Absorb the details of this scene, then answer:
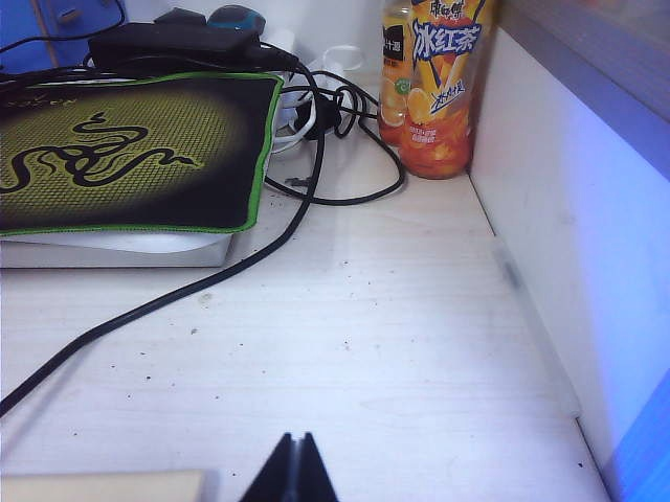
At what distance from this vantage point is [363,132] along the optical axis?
524 mm

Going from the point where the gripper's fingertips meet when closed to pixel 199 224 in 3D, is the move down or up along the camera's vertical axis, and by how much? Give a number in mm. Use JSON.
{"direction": "up", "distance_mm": 52}

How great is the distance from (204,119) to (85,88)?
15.9cm

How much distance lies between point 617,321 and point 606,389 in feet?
0.11

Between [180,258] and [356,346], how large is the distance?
135mm

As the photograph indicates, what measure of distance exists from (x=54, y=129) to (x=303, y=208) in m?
0.20

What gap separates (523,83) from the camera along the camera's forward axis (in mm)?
321

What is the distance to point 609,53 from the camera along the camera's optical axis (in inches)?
8.85

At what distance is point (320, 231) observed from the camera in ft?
1.24

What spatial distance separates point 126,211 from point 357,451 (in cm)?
18.8

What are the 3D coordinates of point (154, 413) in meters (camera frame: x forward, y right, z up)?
(0.250, -0.098, -0.086)

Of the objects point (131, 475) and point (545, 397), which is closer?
point (131, 475)

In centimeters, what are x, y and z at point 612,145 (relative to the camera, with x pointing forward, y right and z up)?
(22.0, 12.5, 4.8)

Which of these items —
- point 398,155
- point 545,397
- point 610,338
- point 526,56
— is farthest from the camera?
point 398,155

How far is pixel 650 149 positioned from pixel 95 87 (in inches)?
17.99

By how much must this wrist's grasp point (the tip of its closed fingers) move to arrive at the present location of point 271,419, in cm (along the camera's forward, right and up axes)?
(15.0, -2.7, -5.1)

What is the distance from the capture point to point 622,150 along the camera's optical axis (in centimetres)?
21.3

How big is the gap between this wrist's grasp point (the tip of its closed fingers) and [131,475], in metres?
0.17

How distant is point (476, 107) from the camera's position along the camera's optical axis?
16.63 inches

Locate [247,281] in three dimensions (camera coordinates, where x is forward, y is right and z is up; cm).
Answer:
(33.1, -6.5, -2.3)

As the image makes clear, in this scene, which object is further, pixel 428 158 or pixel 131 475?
pixel 428 158

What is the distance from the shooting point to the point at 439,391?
25.9 centimetres

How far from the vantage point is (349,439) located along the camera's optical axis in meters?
0.24

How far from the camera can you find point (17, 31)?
0.46 m

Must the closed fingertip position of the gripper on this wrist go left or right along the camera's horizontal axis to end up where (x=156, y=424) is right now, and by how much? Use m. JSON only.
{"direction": "left", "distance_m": 0.086}

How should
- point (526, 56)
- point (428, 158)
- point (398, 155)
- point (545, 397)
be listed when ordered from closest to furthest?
point (545, 397) < point (526, 56) < point (428, 158) < point (398, 155)

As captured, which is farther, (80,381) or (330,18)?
(330,18)
